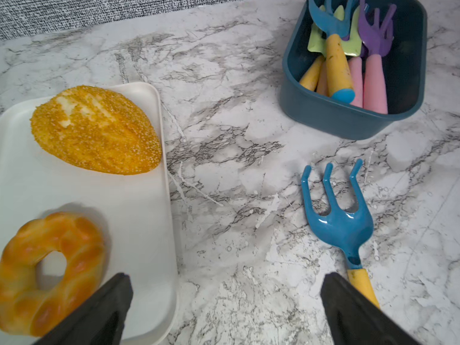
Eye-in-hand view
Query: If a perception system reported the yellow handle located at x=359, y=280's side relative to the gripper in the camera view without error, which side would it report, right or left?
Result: right
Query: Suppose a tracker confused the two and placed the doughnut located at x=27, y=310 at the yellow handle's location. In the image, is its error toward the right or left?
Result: right
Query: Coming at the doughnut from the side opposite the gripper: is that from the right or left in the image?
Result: left
